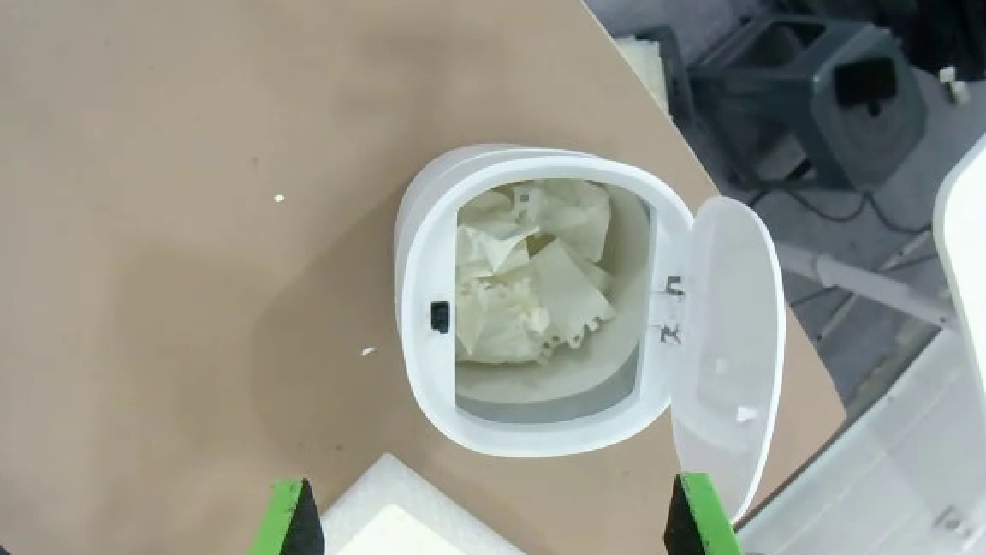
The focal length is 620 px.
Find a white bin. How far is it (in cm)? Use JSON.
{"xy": [694, 338], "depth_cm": 24.8}
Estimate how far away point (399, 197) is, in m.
0.35
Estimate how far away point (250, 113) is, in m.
0.31
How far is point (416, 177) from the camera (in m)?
0.35
